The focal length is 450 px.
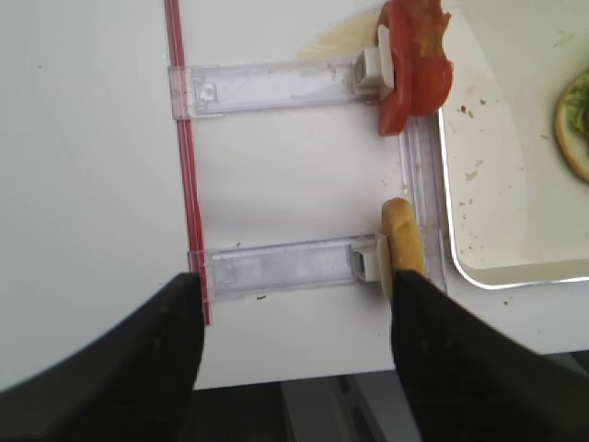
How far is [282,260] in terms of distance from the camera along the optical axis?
1.113 feet

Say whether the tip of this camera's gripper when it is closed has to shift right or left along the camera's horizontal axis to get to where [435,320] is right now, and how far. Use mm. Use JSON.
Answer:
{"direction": "right", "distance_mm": 27}

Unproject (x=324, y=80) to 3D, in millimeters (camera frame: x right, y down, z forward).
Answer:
(22, -90, 339)

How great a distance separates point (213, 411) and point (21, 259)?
0.18m

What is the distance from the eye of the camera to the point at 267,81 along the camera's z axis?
1.108 feet

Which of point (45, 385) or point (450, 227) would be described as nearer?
point (45, 385)

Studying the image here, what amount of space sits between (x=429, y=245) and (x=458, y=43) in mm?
153

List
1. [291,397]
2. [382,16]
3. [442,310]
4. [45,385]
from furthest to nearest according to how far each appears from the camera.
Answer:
[291,397]
[382,16]
[442,310]
[45,385]

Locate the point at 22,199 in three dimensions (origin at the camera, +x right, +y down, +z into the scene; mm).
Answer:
(-200, -1, 334)

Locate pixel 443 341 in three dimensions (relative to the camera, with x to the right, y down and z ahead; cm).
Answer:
(2.8, 2.7, 8.6)

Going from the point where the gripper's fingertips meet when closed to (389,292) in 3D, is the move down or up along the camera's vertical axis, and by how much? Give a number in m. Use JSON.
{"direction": "down", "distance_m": 0.030}

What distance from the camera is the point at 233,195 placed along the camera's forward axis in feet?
1.11

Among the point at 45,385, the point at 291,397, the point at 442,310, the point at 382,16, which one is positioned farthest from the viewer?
the point at 291,397

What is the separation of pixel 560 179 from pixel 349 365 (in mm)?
212

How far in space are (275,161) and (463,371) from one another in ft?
0.89

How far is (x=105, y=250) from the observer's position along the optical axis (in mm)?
335

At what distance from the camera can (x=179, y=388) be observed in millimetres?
100

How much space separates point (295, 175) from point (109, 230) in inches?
5.66

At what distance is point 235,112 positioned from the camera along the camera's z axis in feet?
1.11

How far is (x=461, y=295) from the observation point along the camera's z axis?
34.4 centimetres

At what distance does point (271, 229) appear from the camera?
0.34 meters

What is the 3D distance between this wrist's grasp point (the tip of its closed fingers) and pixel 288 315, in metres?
0.23

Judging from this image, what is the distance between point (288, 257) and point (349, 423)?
139 mm

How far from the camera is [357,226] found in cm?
34.1

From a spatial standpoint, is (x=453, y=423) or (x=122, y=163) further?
(x=122, y=163)

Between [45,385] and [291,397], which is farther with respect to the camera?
[291,397]

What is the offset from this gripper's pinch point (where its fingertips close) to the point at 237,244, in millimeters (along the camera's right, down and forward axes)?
(-44, 5, 217)
